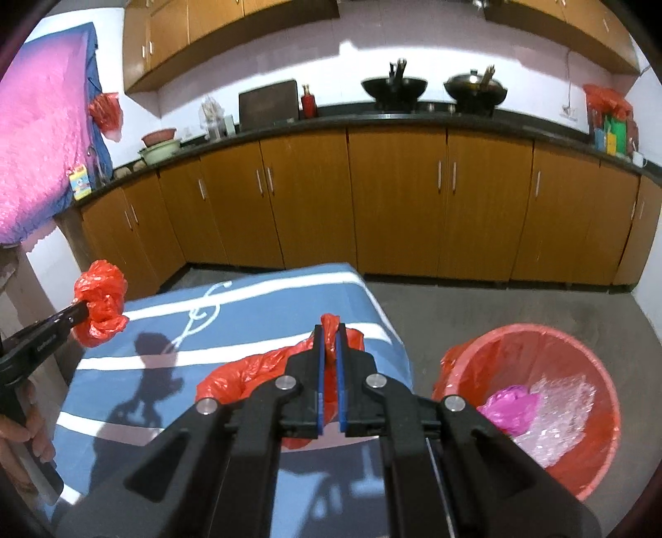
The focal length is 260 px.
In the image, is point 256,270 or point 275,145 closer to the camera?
point 275,145

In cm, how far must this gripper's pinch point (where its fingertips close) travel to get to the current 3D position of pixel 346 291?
27.5

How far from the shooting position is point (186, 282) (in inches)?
57.87

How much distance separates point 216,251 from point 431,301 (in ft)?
3.951

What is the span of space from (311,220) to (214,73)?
4.703ft

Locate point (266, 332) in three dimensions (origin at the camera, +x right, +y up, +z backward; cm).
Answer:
(-9.0, -9.0, -34.8)

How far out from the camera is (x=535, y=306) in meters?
0.914

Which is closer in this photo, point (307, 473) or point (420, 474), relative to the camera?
point (420, 474)

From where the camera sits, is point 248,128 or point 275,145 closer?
point 275,145

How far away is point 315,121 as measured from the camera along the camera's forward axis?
87.6cm

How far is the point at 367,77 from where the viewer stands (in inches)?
44.94

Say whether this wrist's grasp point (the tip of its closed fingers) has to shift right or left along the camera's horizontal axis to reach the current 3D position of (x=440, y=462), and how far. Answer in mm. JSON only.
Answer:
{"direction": "right", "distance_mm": 29}

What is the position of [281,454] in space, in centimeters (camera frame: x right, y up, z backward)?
(-4.7, -18.1, -19.8)

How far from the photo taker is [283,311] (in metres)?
0.382

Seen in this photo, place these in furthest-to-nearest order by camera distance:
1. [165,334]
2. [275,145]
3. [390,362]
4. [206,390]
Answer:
[275,145], [165,334], [390,362], [206,390]

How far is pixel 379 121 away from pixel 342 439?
949 mm

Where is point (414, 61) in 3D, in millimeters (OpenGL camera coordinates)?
(477, 1171, -1010)

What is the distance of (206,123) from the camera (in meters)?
1.305

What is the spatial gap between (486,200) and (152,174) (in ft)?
5.684

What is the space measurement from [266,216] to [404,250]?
2.177 feet

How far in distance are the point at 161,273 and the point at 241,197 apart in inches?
29.26

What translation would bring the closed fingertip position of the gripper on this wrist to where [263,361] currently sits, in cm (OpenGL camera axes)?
(-3.6, -1.3, 0.2)

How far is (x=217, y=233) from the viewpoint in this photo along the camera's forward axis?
4.321 feet

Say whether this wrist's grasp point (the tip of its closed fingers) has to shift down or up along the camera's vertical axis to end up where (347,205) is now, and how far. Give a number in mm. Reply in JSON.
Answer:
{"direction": "up", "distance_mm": 307}

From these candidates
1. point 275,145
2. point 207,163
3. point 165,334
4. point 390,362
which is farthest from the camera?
point 207,163

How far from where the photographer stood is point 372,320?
34.9 cm

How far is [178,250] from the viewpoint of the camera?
1.447m
